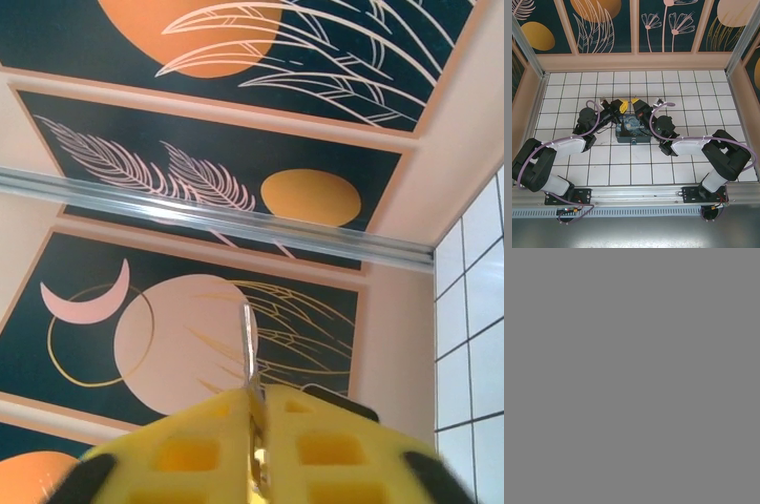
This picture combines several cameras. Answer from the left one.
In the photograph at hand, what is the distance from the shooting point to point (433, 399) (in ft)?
2.19

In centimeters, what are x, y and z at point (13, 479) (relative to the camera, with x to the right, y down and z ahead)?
(-35.8, 34.2, 61.1)

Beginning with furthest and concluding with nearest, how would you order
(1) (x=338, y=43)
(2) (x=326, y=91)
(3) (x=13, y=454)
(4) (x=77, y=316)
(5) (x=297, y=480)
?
(4) (x=77, y=316) → (3) (x=13, y=454) → (2) (x=326, y=91) → (1) (x=338, y=43) → (5) (x=297, y=480)

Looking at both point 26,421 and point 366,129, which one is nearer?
point 366,129

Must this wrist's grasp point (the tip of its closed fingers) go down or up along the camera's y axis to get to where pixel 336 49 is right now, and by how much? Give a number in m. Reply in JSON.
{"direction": "up", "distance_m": 0.274}

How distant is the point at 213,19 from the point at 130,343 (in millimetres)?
517

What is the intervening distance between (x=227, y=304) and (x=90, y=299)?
251mm

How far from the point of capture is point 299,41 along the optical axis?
19.32 inches

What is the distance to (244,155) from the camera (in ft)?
2.24

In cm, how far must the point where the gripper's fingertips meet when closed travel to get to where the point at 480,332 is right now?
50.4

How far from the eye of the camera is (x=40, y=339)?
2.346 feet

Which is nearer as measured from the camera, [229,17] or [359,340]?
[229,17]

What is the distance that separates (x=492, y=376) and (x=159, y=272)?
559mm

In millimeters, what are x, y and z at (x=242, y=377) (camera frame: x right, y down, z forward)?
(-17, 210, 692)

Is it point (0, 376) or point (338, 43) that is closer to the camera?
point (338, 43)

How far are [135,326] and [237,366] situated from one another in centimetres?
19.3

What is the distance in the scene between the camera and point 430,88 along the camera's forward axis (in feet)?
1.66

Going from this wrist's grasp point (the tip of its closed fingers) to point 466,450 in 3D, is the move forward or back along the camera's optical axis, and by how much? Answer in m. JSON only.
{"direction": "forward", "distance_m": 0.391}

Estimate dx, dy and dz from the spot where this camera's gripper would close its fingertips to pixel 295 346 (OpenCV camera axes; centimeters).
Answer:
(7.4, 12.9, 62.6)

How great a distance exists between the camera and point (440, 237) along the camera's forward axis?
0.71 m

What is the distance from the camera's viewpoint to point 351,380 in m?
0.69

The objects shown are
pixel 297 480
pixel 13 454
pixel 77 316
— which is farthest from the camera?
pixel 77 316

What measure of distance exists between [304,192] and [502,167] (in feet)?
1.00

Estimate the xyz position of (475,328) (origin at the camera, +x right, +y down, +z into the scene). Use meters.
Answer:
(0.282, 0.096, 0.521)

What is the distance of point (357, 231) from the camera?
0.79 m

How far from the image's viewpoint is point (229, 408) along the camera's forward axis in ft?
0.26

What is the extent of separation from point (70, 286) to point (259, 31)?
54.8 cm
